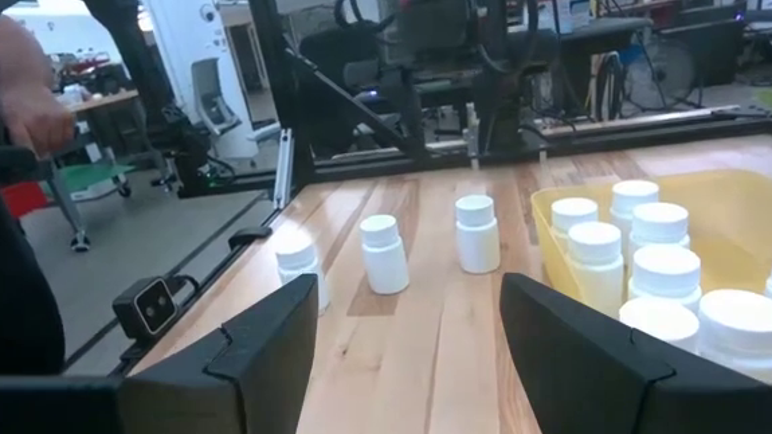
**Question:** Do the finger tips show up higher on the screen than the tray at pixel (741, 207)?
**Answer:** No.

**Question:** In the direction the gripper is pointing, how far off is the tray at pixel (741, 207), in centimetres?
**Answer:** Roughly 26.3 centimetres.

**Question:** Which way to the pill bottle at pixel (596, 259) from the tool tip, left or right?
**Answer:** Right.

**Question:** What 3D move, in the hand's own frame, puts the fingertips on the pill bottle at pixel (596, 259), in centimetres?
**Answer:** Right by 15.1 centimetres, then down by 8.4 centimetres, then forward by 18.4 centimetres.

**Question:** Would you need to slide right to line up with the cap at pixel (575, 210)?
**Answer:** Yes.

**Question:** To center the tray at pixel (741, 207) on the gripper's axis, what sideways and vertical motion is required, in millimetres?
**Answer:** Right by 315 millimetres, then down by 72 millimetres.

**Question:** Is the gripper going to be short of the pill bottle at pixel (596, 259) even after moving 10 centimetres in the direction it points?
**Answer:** Yes.

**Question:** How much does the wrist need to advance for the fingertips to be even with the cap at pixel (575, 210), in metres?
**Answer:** Roughly 0.243 metres.

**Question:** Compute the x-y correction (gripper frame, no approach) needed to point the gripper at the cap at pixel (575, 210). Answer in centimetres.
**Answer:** Right by 15.8 centimetres, then down by 6.7 centimetres.

